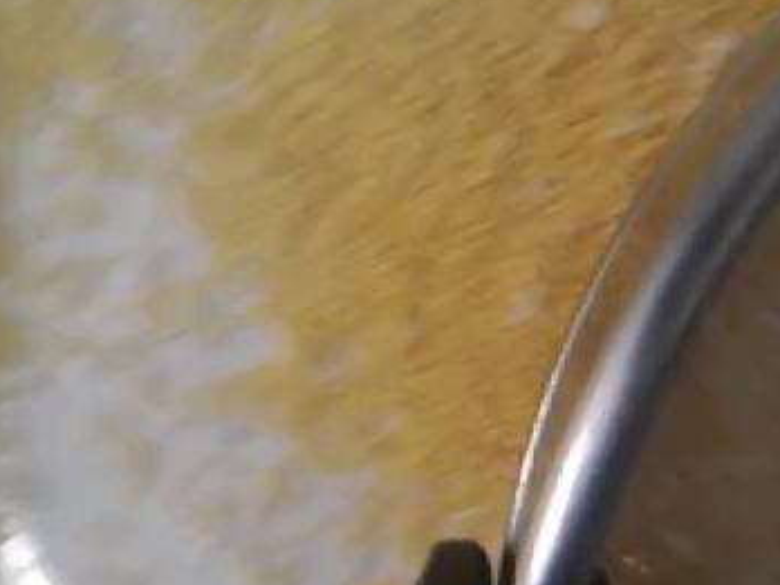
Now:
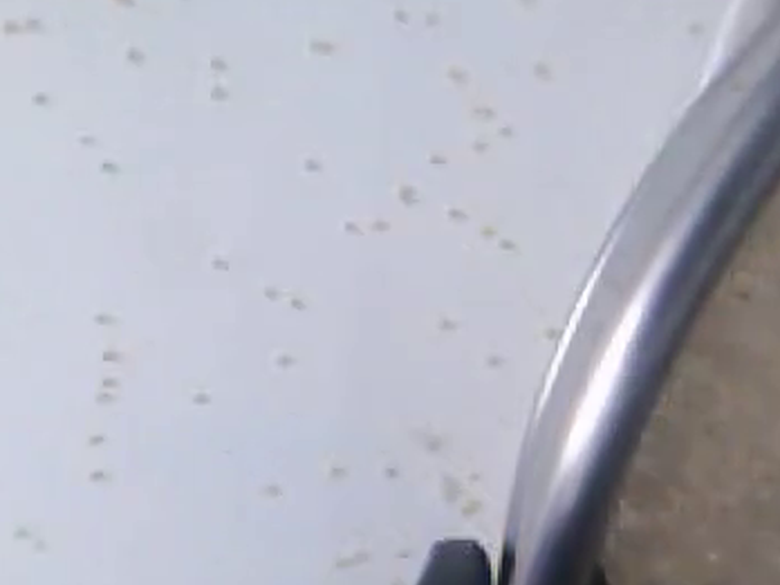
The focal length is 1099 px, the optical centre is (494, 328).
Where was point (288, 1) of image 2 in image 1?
out of view
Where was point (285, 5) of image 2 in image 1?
out of view
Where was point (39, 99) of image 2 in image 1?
out of view
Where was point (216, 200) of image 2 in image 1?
out of view
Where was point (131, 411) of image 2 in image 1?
out of view
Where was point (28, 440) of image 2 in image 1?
out of view
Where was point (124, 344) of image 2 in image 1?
out of view
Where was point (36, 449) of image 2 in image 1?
out of view
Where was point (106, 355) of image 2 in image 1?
out of view
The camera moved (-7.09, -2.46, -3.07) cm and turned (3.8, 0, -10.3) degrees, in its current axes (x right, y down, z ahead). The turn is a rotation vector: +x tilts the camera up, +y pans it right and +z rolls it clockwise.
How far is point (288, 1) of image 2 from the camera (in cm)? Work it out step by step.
Same point in image 1: out of view, so can't triangulate
Depth by eye ≈ 17.9 cm
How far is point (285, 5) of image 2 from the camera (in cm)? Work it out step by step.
Same point in image 1: out of view, so can't triangulate
Depth by eye ≈ 17.9 cm
